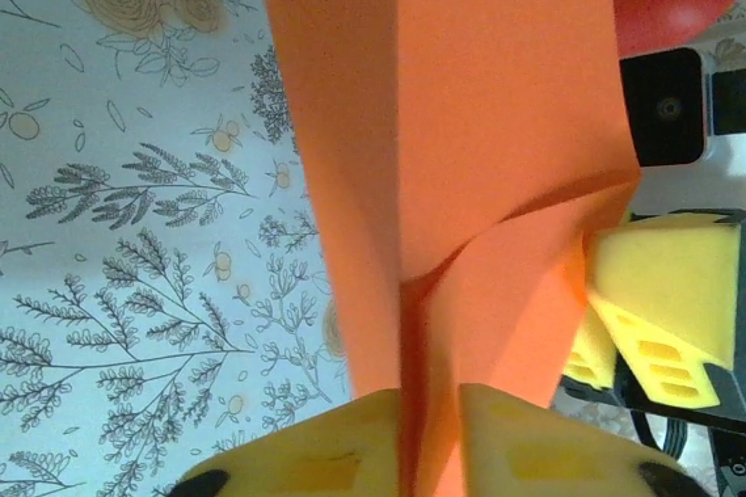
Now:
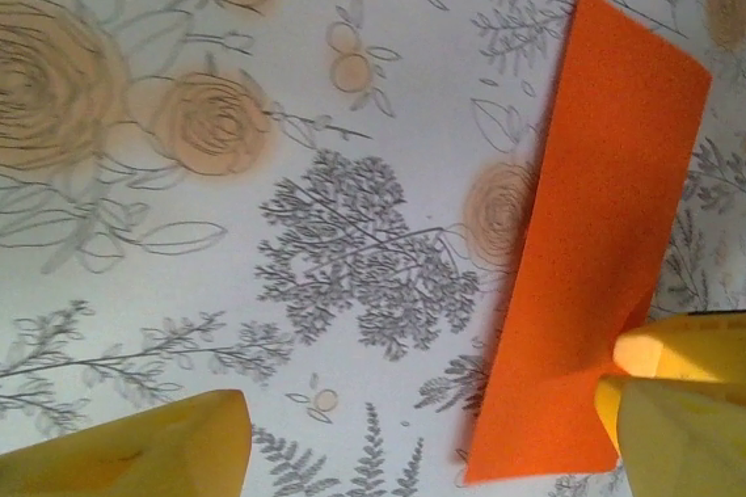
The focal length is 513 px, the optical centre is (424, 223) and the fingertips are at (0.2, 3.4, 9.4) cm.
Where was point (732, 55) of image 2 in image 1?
[151, 44]
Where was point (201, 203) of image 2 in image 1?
out of view
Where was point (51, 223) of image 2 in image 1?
out of view
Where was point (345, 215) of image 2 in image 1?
out of view
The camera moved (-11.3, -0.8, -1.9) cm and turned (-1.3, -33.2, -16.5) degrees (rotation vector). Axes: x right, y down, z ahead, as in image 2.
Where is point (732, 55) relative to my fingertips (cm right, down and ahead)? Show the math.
In image 1: (151, 44)
Lens distortion: small
Without the rotation = (151, 44) rotated by (1.3, 33.2, 16.5) degrees = (523, 24)
Parallax in x = 523 − 732 = -209 px
Pixels from centre = 523 − 424 = 99 px
Depth = (focal length × move right − pixels from centre × move ahead) ÷ parallax = (513 × (-11.3) − 99 × (-1.9)) ÷ (-209) = (-5796.9 − (-188.1)) ÷ (-209) = -5608.8 ÷ (-209) = 26.8 cm
Right of the camera ≈ 16.3 cm
Down from the camera ≈ -8.9 cm
Offset = (right, down, depth) − fingertips = (16.3, -8.9, 26.8) − (0.2, 3.4, 9.4) = (16.1, -12.3, 17.4) cm
Between the fingers? no
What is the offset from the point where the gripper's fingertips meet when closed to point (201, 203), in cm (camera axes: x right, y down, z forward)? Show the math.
In image 1: out of view, so can't triangulate
Depth by eye ≈ 13.5 cm
Right of the camera = (x − centre x) × depth ÷ focal length = (201 − 424) × 13.5 ÷ 513 = -5.9 cm
Down from the camera = (y − centre y) × depth ÷ focal length = (203 − 223) × 13.5 ÷ 513 = -0.5 cm
Offset = (right, down, depth) − fingertips = (-5.9, -0.5, 13.5) − (0.2, 3.4, 9.4) = (-6.1, -3.9, 4.1) cm
Between the fingers? no
